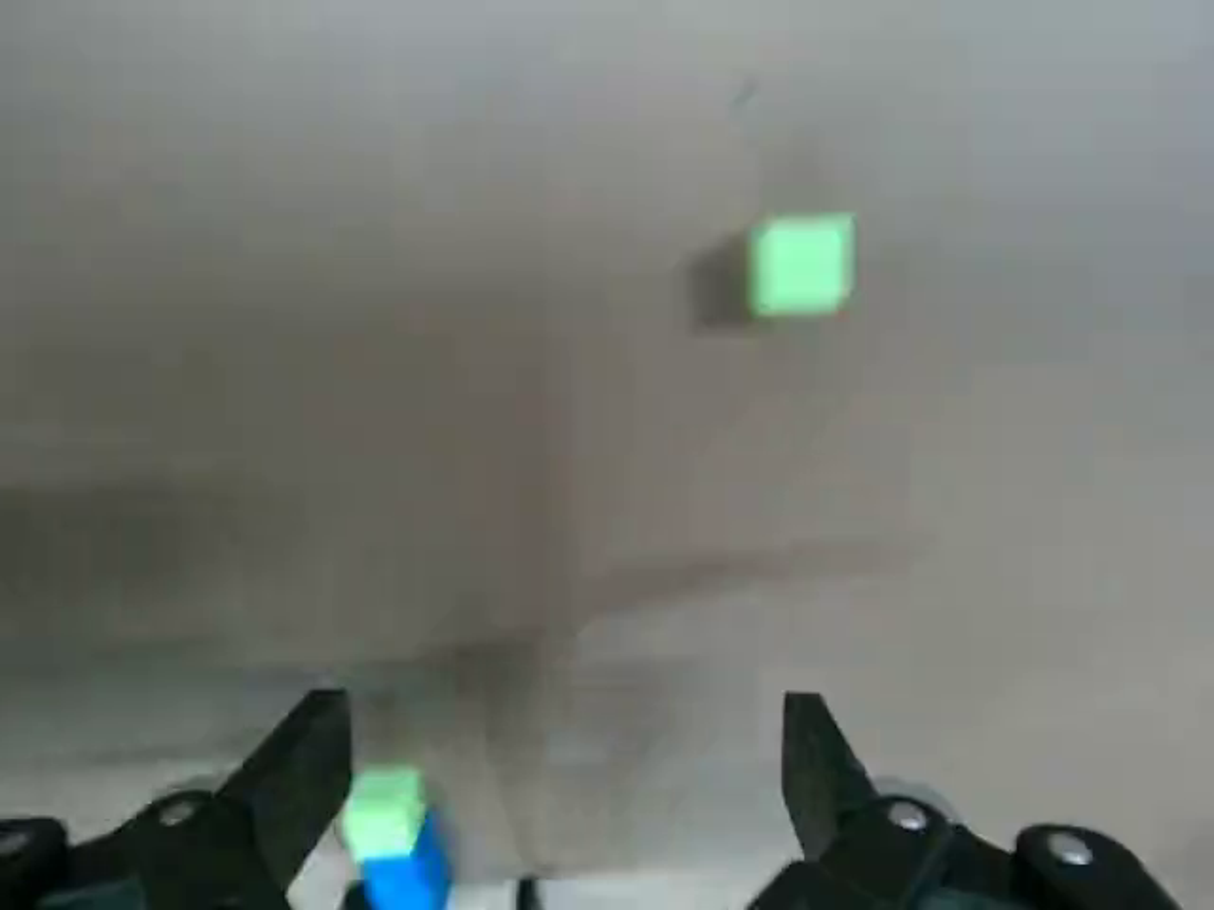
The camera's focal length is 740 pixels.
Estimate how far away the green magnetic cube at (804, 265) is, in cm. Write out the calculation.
Actual span ≈ 2.6 cm
Edge pixels: (750, 265), (852, 265)
Span in the image = 852 - 750 = 102 px
Distance = focal length × actual span / span in the image = 740 × 2.6 / 102 = 18.9 cm
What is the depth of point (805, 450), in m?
0.22
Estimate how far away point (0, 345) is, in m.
0.20
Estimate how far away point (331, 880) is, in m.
0.27
